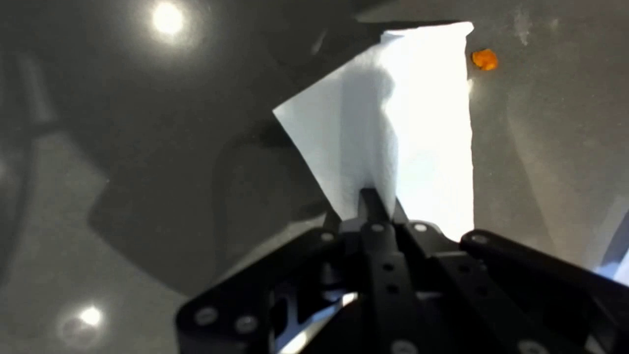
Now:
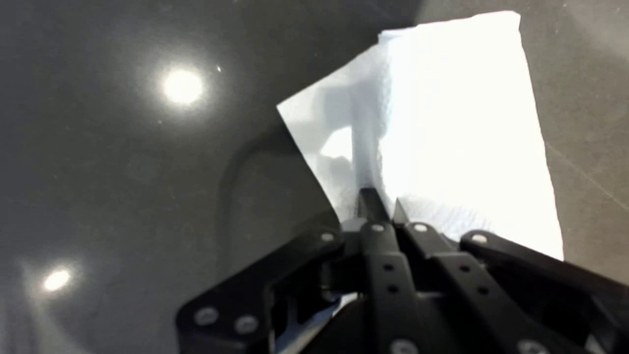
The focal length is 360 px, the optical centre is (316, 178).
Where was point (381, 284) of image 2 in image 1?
on the gripper
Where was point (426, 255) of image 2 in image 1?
on the gripper
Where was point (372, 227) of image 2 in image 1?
on the gripper
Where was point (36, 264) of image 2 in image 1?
out of view
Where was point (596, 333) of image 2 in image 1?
on the gripper
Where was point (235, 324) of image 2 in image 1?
on the gripper
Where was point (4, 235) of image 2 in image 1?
out of view
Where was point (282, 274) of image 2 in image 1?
on the gripper
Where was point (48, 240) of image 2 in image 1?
out of view
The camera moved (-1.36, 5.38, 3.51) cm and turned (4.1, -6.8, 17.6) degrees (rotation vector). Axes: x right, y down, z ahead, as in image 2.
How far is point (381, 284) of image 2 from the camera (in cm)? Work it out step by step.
Match in image 1: it moves with the camera, so can't triangulate
Depth by eye ≈ 9.1 cm
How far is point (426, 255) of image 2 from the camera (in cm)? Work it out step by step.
Match in image 1: it moves with the camera, so can't triangulate
Depth by eye ≈ 11.0 cm
